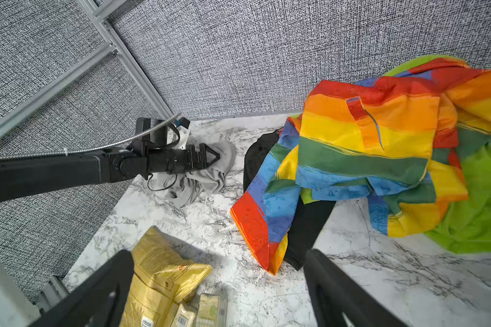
lateral correction for the rainbow-striped cloth at (370, 140):
0.272 m to the right
the rainbow-striped cloth at (370, 140) ahead of fingertips along the approach axis:
0.237 m
